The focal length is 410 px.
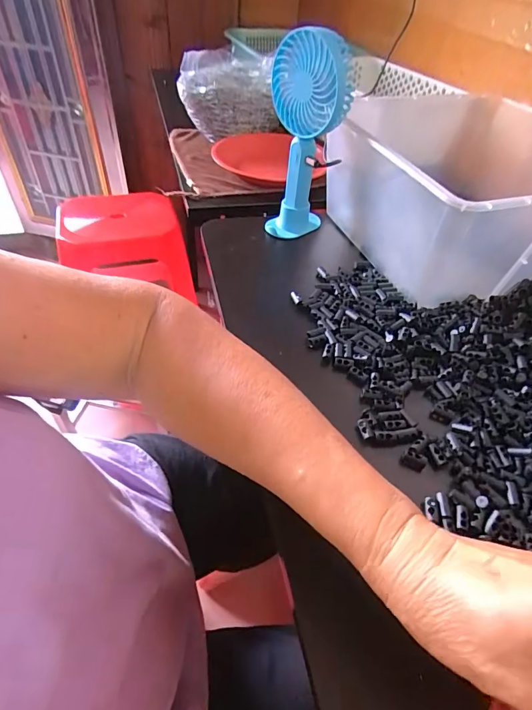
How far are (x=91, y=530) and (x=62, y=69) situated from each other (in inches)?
52.18

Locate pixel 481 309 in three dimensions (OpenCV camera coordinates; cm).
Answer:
(22.8, -4.8, 43.0)

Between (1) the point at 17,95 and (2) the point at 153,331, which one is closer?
(2) the point at 153,331

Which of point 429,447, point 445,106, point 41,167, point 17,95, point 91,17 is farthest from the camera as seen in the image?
point 41,167

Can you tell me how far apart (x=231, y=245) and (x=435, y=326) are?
0.276 m

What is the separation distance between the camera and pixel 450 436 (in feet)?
1.106

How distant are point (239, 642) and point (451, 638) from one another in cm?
35.3

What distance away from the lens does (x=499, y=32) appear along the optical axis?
65.4 centimetres

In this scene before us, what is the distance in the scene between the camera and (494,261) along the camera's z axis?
0.590m

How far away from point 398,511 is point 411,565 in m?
0.027

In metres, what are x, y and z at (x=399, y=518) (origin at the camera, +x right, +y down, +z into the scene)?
(0.070, 0.085, 0.211)

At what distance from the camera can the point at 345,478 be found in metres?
0.224

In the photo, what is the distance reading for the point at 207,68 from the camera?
698mm

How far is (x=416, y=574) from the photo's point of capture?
19.2 centimetres

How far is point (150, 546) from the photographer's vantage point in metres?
0.331

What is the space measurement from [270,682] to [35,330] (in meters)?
0.378

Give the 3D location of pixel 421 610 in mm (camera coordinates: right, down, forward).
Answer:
(71, 116, 185)

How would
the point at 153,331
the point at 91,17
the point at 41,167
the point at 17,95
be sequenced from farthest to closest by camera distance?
the point at 41,167 → the point at 17,95 → the point at 91,17 → the point at 153,331

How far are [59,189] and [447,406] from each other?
1.577 metres

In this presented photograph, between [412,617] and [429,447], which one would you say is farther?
[429,447]

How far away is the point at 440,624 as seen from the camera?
0.586 ft

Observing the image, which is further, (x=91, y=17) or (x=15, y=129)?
(x=15, y=129)

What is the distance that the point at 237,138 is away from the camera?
2.426 ft
